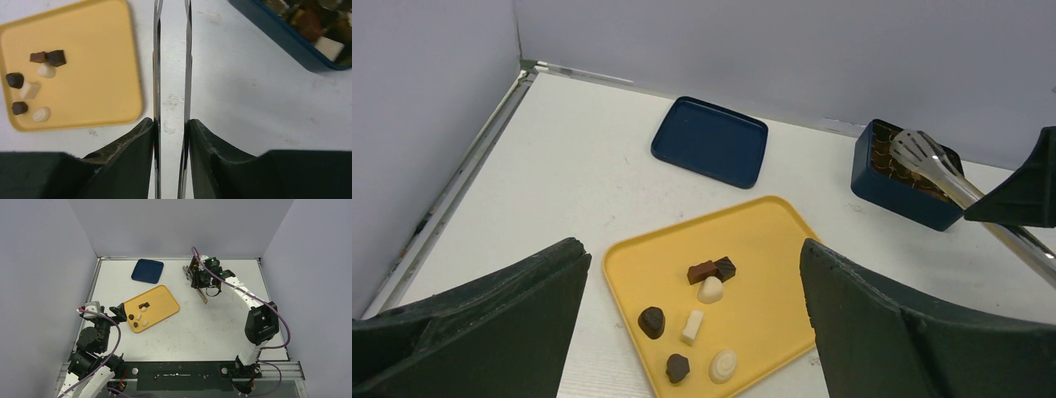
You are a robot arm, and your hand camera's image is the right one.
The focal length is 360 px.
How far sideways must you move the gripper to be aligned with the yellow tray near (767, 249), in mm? Right 97 mm
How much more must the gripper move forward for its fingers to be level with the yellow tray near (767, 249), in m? 0.197 m
